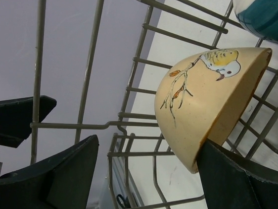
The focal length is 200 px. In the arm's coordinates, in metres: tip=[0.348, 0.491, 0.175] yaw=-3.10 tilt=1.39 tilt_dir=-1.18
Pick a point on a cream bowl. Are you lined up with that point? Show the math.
Cream bowl: at (208, 103)
Going straight down, the gripper lands at: (266, 151)
Gap right in the image ≈ 0.055 m, after correcting for the viewing angle (in raw pixels, the point is left of the landing spot)
Gap up in the image ≈ 0.013 m
Image right, in the arm's axes = (cos(yaw), sin(yaw)) = (cos(-3.10), sin(-3.10)) = (-0.999, -0.042)
Image up, in the arm's axes = (-sin(yaw), cos(yaw)) = (0.042, -0.999)
Move = gap right * image right + gap up * image up = 0.055 * (-0.999, -0.042) + 0.013 * (0.042, -0.999) = (-0.054, -0.015) m
Target = tip + move = (0.348, 0.491) + (-0.054, -0.015) = (0.294, 0.476) m
Distance to move = sqrt((-0.054)^2 + (-0.015)^2) = 0.056 m
Lined up (within 0.02 m)? 0.056 >= 0.02, so no
